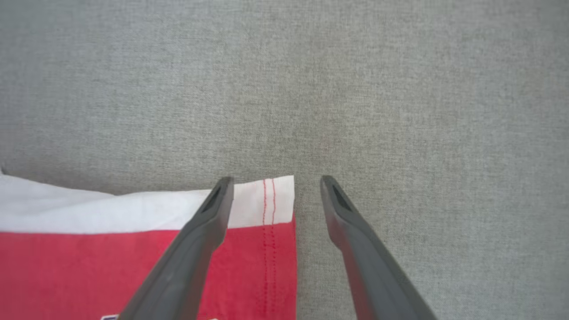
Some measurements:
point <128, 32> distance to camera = 14 cm.
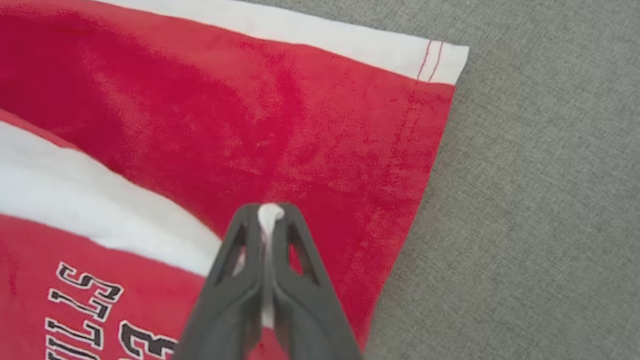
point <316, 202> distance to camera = 20 cm.
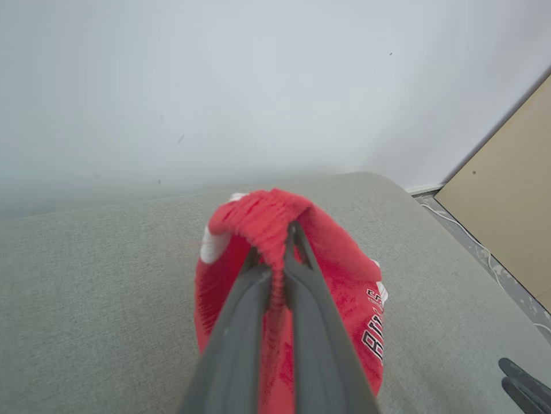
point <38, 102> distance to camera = 30 cm.
